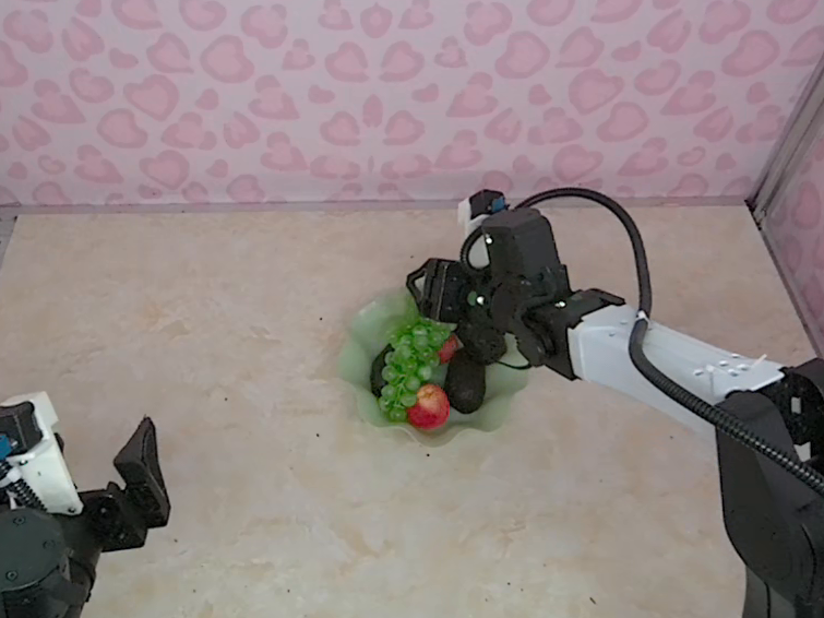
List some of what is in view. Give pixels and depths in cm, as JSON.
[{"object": "dark avocado", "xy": [465, 383], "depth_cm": 96.8}, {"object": "red apple", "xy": [431, 408], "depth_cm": 96.1}]
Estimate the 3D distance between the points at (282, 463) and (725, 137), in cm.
78.4
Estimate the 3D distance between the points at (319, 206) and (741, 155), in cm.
62.8
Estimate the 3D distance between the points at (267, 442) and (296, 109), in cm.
46.1
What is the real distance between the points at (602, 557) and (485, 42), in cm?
64.1
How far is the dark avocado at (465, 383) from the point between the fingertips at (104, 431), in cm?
44.5
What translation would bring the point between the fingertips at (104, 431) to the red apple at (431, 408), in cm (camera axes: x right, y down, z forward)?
31.2, 2.3, 26.5
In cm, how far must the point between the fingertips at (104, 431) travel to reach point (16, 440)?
14.2
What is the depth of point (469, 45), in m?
1.068
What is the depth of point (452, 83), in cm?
110.6
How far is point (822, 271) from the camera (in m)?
1.139
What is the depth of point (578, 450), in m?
0.973
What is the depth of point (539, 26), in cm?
104.5
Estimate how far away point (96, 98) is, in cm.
112.2
